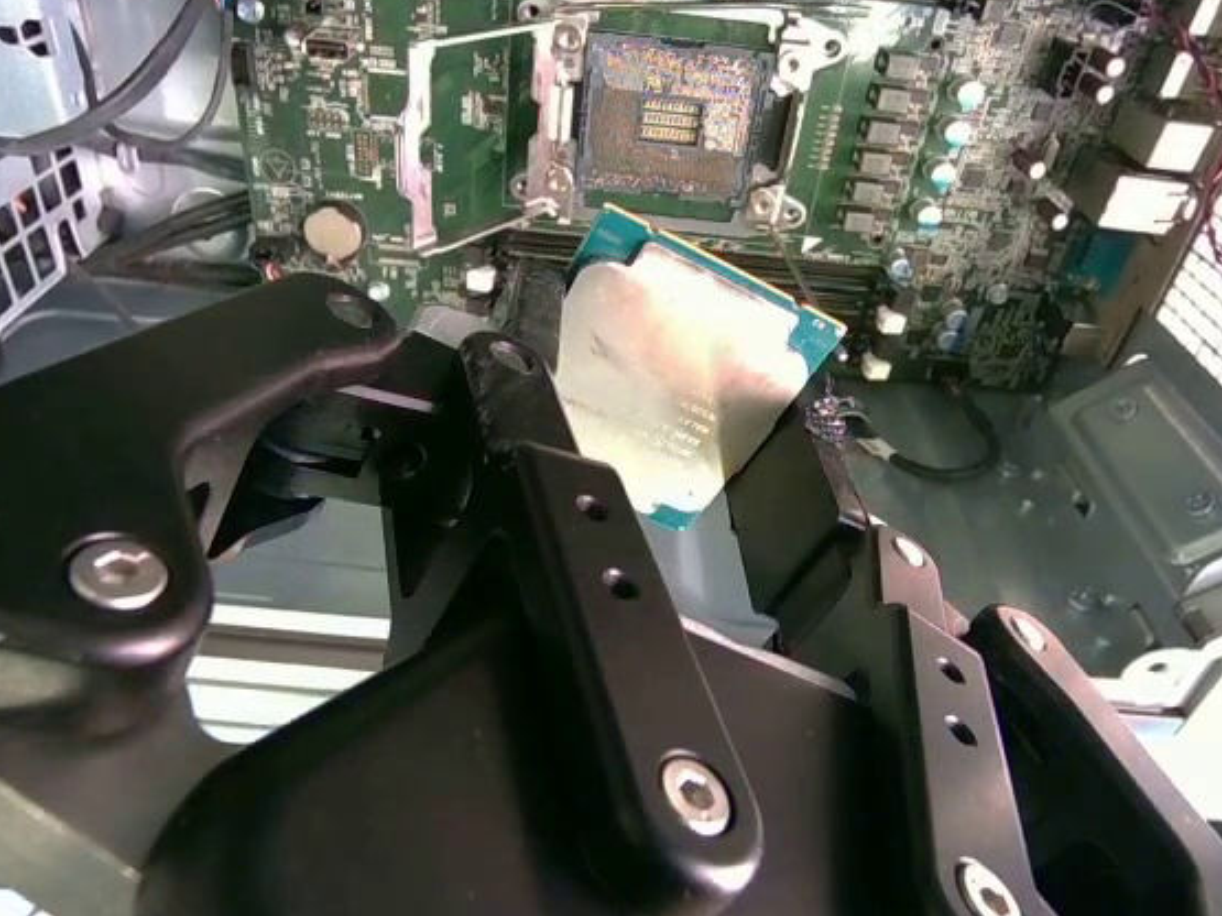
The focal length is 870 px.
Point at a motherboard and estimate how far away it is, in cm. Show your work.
Location: (923, 111)
Edge pixels: (245, 143), (1209, 143)
Span in the image = 1209 - 245 = 964 px
Actual span ~ 30.5 cm
Depth = focal length * actual span / span in the image = 870 * 30.5 / 964 = 27.5 cm
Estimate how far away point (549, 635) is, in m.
0.076
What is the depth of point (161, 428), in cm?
7.7
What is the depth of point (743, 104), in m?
0.281
